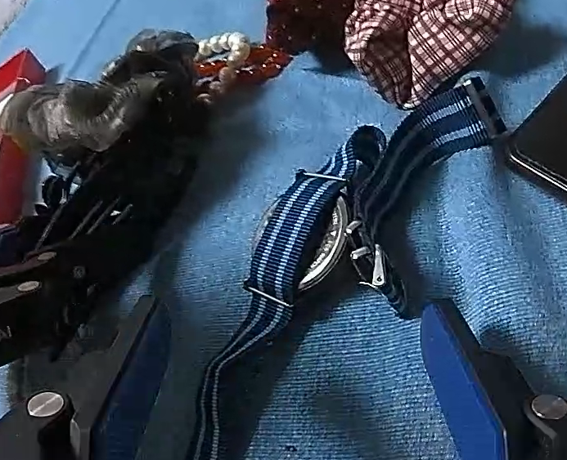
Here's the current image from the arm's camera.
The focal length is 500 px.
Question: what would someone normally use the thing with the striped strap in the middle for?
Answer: it's a watch, so it's worn on the wrist to tell the time.

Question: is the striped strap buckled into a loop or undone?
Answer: undone, with its ends loose

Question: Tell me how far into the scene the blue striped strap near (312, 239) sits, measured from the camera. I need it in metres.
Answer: Approximately 0.161 meters.

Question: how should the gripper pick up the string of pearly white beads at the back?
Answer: gently, without tugging on the string

